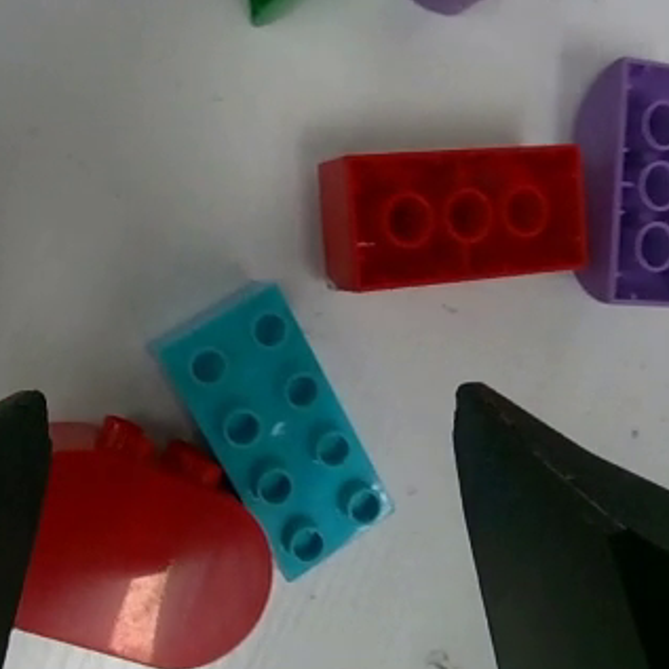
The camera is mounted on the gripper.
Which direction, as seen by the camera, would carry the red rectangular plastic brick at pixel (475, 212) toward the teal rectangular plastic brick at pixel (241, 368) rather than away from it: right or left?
Left
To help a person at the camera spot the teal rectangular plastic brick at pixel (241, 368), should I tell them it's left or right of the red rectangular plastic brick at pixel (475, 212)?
Left
